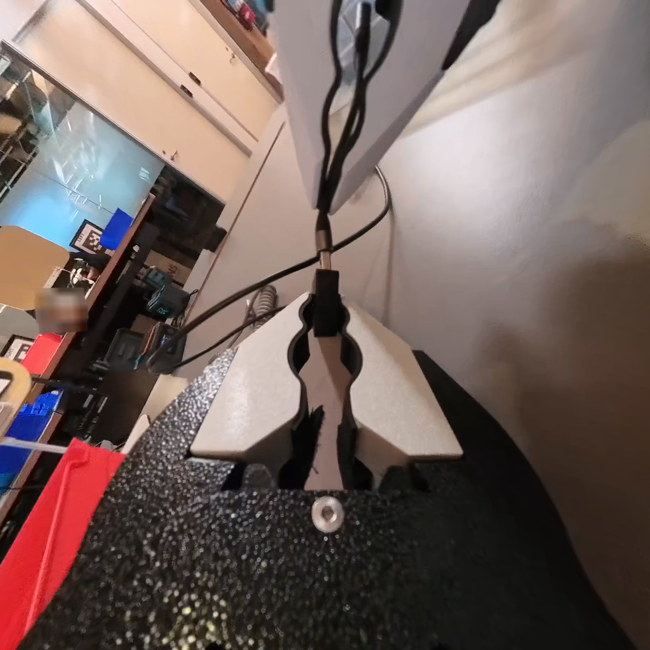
What's the distance to the small black hub at (327, 306) from the camera position? No need to be exact.
12 cm.
How far is the white table at (492, 246) from me, looking through this camera? No need to be exact.
15 cm.
Depth order question: does pixel (242, 140) come after pixel (7, 344) going away from the camera? Yes or no?
Yes.
Pixel (156, 345) and pixel (203, 31): which one is nearer to the camera?
Pixel (156, 345).
in the picture how much farther away pixel (45, 503) is than pixel (389, 430)
No need to be exact.
14 cm.
